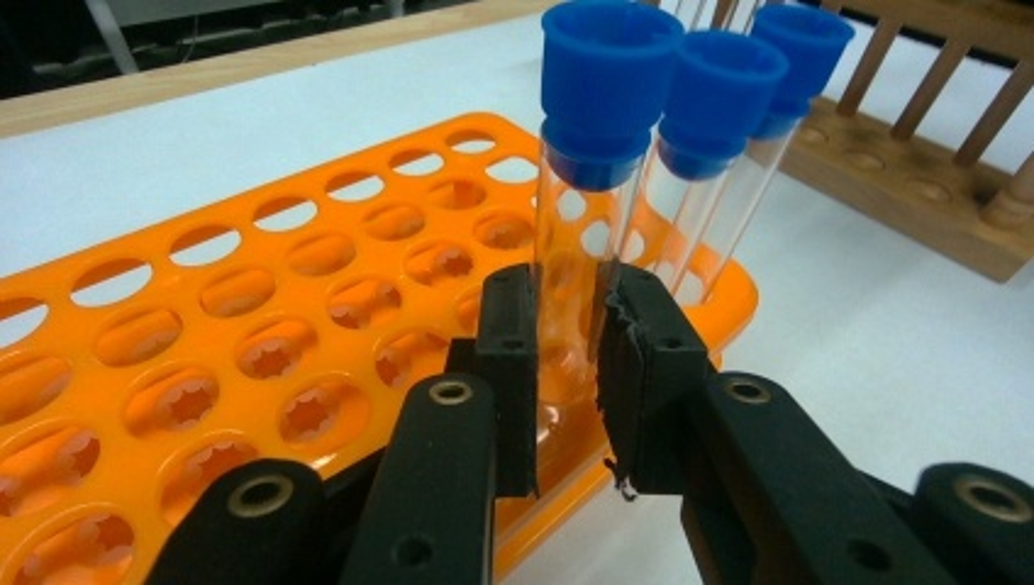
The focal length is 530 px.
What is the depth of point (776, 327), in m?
0.196
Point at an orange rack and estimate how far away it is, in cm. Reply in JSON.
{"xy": [220, 342], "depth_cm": 12.0}
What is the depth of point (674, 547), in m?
0.140
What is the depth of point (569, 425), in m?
0.093
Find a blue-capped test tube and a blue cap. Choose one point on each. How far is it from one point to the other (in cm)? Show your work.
Blue-capped test tube: at (586, 188), depth ≈ 5.9 cm
Blue cap: at (613, 123), depth ≈ 5.2 cm
Gap in the image plane ≈ 0.5 cm
Depth gap = 5.9 - 5.2 = 0.7 cm
Distance = sqrt(gap in the image plane^2 + depth gap^2) = sqrt(0.5^2 + 0.7^2) = 0.9 cm
